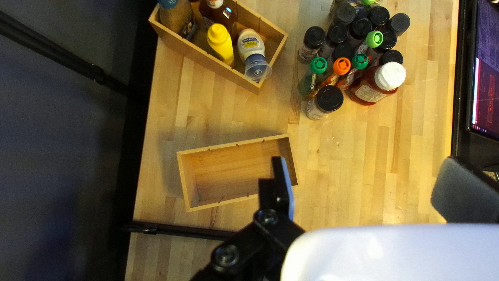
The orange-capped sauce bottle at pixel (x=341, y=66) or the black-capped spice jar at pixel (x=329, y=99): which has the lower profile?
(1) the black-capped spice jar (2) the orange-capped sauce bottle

1

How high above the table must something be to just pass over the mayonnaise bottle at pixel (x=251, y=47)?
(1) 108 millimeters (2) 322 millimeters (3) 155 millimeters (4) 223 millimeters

1

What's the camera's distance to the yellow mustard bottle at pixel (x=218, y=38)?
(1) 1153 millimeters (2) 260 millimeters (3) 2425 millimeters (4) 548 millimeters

4

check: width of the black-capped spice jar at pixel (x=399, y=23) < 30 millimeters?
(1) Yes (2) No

2

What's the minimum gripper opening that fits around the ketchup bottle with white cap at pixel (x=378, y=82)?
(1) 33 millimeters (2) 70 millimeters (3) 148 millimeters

2

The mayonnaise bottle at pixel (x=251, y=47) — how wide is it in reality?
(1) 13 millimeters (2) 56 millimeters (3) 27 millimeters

2

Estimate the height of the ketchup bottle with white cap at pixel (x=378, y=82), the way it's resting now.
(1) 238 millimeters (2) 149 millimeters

2

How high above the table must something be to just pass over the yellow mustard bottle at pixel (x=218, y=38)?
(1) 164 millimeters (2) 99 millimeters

1

